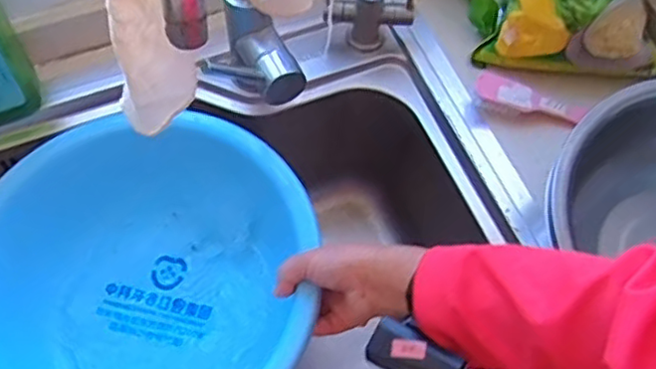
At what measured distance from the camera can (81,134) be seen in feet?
2.119

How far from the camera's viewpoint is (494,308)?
41.2cm

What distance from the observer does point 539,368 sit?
1.330ft

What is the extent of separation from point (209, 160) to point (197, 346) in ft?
0.617

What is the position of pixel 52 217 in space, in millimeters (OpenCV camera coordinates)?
(-285, 35, 651)

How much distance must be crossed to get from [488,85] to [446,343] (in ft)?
1.034

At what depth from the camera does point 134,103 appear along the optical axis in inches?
17.17

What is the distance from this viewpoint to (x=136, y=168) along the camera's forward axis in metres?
0.667

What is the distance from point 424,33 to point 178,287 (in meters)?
0.378

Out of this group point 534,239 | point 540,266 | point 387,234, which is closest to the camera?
point 540,266

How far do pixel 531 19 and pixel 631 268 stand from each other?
344 mm

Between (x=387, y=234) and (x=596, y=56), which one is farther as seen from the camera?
(x=387, y=234)

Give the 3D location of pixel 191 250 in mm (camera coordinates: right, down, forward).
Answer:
(-145, 71, 666)

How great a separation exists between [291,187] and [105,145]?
0.699ft

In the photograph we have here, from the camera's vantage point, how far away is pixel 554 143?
64.3 cm

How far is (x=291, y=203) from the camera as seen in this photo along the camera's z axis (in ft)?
1.876

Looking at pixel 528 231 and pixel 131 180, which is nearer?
pixel 528 231

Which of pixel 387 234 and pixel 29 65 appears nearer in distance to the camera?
pixel 29 65

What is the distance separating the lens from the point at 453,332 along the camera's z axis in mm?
427

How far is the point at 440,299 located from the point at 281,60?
283 millimetres

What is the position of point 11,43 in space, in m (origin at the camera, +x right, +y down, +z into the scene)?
(-0.297, -0.130, 0.609)

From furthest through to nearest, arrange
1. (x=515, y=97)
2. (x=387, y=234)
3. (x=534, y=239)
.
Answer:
(x=387, y=234), (x=515, y=97), (x=534, y=239)

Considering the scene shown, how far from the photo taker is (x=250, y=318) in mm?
617
